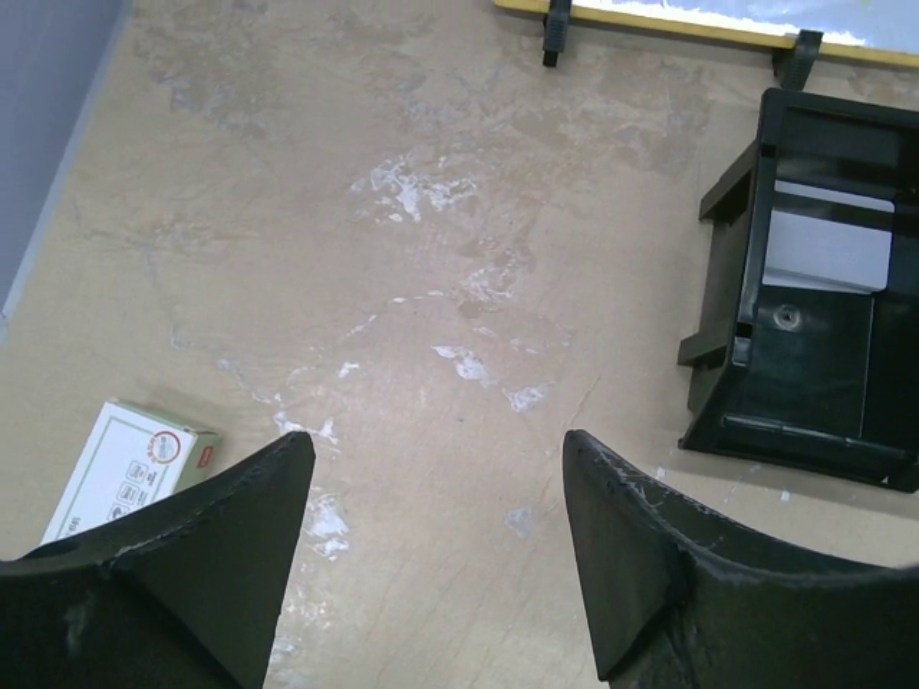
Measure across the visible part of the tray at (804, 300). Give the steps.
True size: about 18.6 cm
Opposite edges: (798, 92), (798, 467)
Size in the image = 467 - 92 = 375 px
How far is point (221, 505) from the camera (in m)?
0.092
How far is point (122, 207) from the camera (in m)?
0.357
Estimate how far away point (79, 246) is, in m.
0.354
